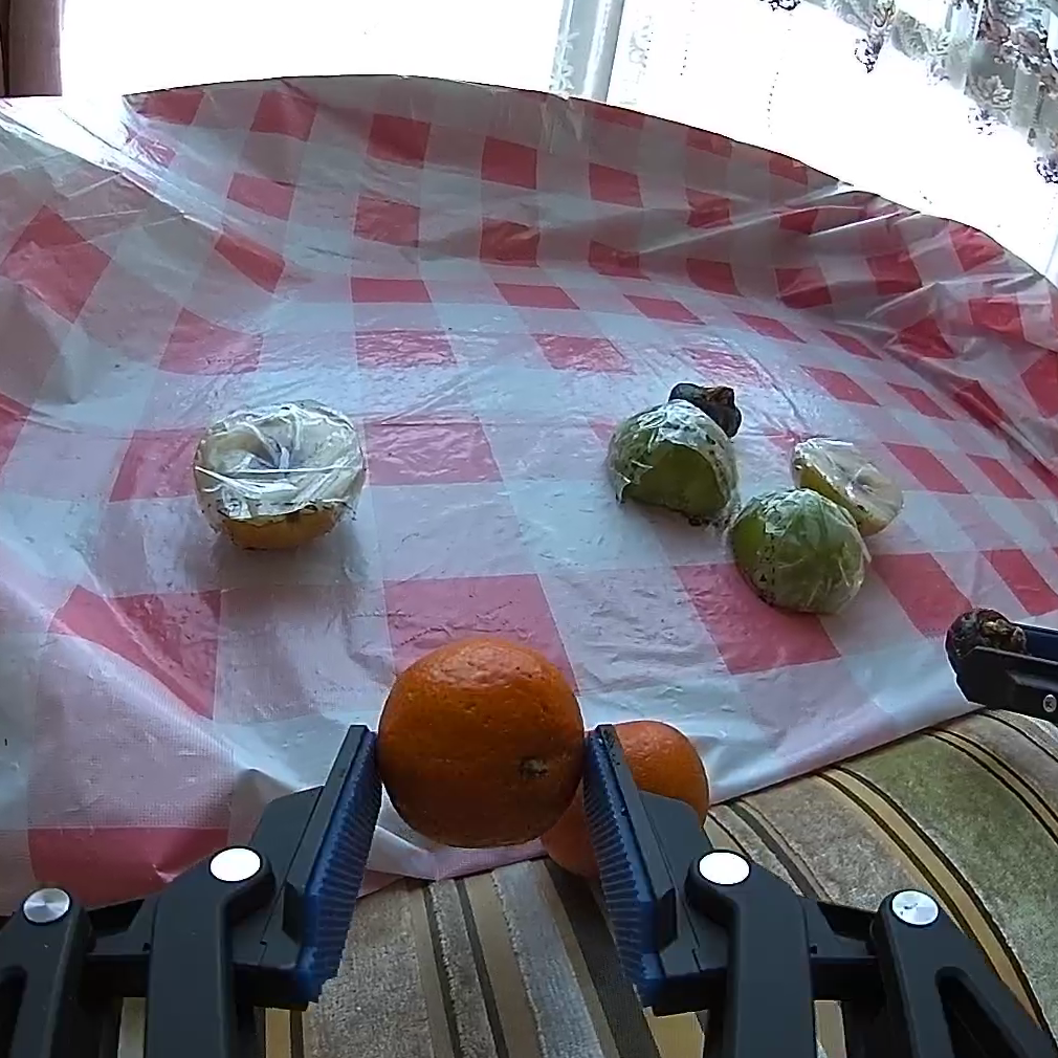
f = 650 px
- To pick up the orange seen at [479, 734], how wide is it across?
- I'd say 37 millimeters.
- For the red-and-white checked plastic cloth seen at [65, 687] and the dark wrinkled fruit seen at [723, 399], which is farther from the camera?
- The dark wrinkled fruit is further away.
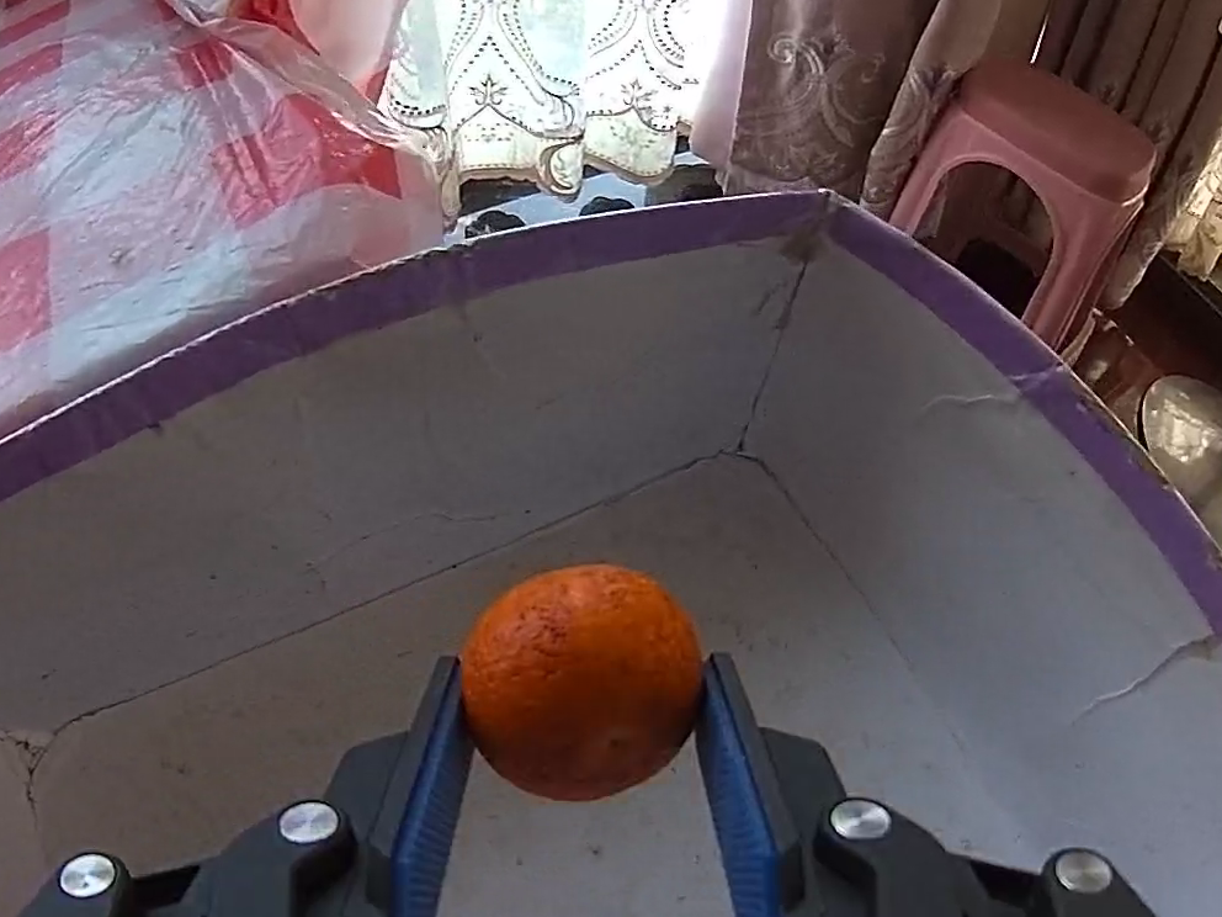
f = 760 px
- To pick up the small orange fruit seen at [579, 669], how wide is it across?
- I'd say 35 millimeters.
